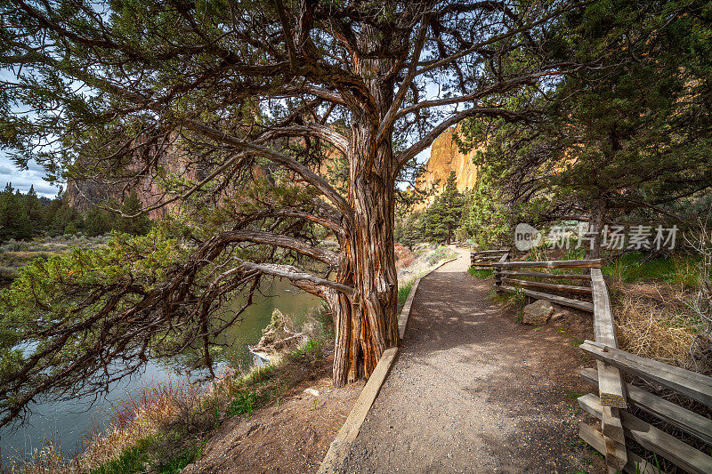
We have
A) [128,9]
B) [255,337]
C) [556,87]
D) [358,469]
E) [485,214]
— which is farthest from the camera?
[255,337]

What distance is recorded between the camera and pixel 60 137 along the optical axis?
207 centimetres

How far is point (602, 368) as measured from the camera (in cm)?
233

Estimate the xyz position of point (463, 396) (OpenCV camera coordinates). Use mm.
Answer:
(1376, 2044, 3252)

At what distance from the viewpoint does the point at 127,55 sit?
77.1 inches

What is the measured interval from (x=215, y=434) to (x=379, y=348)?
109 inches

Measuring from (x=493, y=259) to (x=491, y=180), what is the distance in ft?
15.1

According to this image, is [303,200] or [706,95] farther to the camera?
[706,95]

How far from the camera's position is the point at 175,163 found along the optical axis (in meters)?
4.77

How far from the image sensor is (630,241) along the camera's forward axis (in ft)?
24.7

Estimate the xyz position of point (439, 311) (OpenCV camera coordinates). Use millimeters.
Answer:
(2299, 2065, 7000)

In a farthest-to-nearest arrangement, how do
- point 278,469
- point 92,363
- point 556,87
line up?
point 556,87
point 92,363
point 278,469

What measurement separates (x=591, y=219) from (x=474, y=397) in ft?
20.1

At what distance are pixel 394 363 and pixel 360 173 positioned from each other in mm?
3067

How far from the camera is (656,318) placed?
317 centimetres

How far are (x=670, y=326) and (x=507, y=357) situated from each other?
193cm

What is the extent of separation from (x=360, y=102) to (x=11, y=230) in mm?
42469

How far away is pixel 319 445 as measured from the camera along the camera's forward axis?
2.90 meters

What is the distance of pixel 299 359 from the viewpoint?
249 inches

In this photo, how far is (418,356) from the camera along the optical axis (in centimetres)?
433

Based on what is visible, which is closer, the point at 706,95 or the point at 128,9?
the point at 128,9

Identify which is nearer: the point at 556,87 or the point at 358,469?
the point at 358,469

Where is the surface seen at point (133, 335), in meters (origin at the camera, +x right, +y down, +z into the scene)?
(-3.09, 1.38, 3.53)
